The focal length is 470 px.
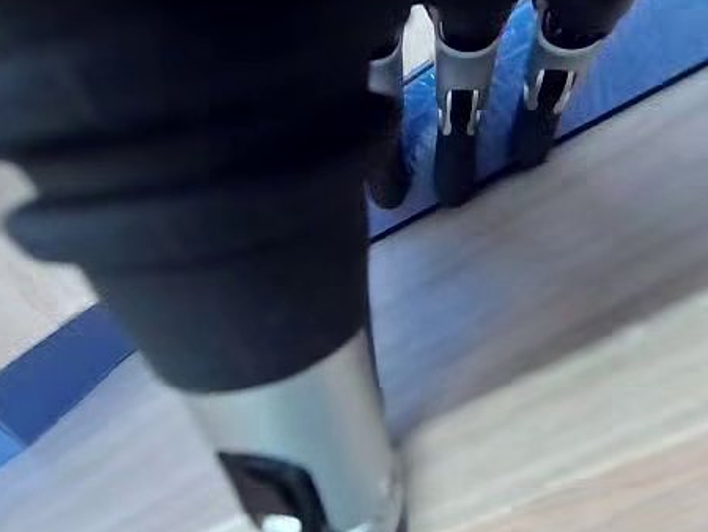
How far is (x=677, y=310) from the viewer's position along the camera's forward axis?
2.53 inches

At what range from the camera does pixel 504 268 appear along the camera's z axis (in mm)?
113

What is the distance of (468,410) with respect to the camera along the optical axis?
0.253 ft

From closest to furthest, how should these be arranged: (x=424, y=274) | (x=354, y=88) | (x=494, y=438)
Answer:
1. (x=354, y=88)
2. (x=494, y=438)
3. (x=424, y=274)

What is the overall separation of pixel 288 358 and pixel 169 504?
3.12 inches

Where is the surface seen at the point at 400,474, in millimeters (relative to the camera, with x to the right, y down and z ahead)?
(8, 36, 82)

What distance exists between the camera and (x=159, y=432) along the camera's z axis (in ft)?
0.540

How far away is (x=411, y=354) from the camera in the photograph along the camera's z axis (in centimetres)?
10.4

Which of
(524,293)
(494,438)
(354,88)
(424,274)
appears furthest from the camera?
(424,274)

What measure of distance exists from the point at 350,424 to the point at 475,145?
4.79 inches

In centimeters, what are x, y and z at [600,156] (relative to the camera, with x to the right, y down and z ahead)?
(7.3, -3.2, 13.6)

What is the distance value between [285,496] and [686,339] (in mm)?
63

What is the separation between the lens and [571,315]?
82 mm

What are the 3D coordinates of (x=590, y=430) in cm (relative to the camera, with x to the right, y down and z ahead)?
(3.8, 2.6, 7.2)

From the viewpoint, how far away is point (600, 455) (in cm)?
7.4

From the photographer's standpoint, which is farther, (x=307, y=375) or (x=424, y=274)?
(x=424, y=274)

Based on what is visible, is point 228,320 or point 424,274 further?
point 424,274

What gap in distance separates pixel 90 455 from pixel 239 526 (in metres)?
0.117

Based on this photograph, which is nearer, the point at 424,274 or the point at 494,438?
the point at 494,438

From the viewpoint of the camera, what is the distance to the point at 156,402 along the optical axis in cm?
19.8

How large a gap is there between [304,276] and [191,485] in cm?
8.6

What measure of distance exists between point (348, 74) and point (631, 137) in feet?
0.389

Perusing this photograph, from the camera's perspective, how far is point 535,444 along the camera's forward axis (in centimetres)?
7.6
